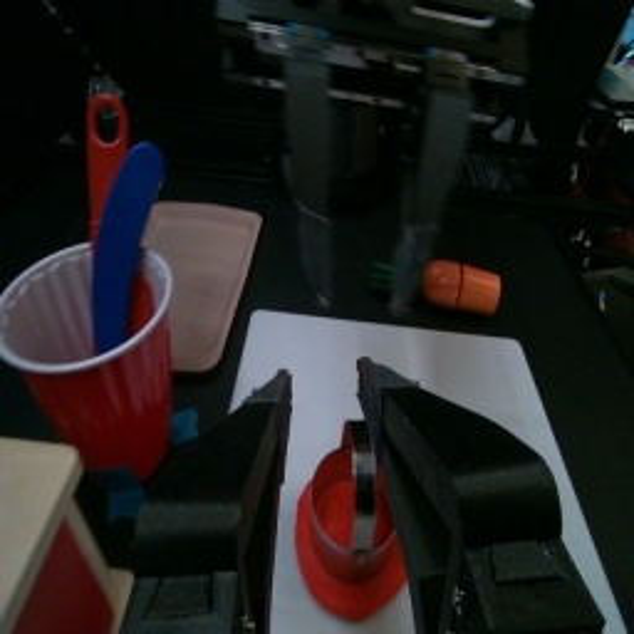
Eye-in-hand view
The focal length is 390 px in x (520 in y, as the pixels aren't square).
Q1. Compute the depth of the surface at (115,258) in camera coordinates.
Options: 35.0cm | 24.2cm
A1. 24.2cm

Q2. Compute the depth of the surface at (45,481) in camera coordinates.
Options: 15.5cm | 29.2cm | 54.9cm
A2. 15.5cm

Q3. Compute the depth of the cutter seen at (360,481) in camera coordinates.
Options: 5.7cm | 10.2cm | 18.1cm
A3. 18.1cm

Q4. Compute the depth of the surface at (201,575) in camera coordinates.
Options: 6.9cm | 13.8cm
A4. 6.9cm

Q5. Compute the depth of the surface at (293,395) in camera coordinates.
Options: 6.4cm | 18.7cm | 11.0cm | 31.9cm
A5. 31.9cm

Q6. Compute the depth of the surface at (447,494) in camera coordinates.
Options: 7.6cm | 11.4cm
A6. 7.6cm

